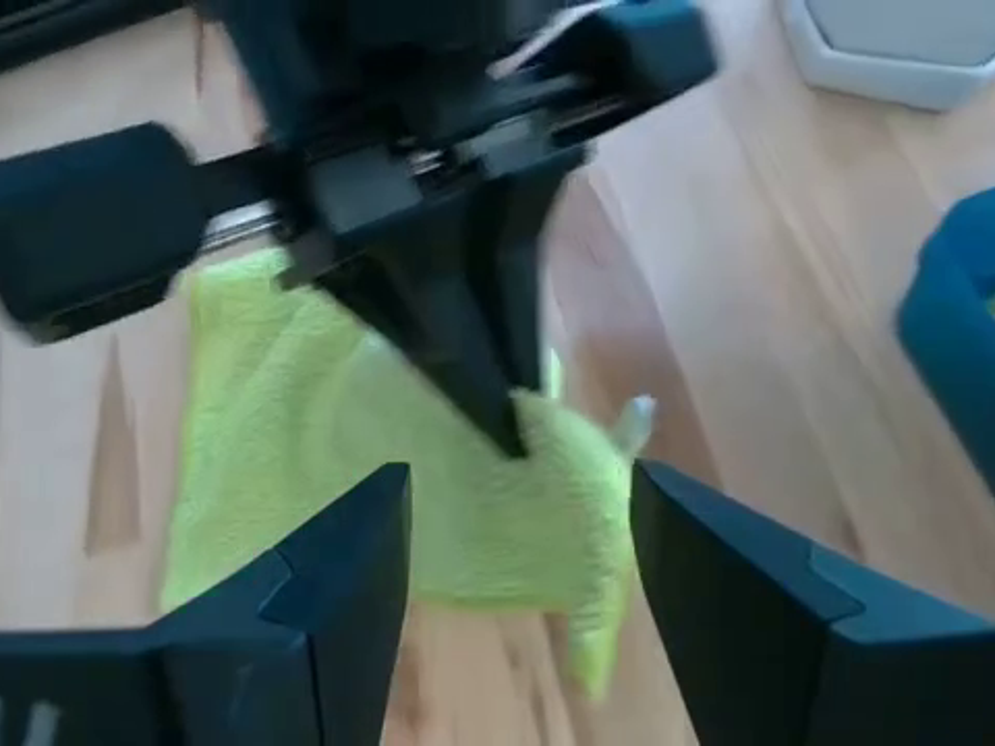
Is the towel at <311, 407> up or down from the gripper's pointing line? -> down
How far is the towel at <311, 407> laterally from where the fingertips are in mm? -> 84 mm to the left
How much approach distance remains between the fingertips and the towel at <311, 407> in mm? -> about 216 mm
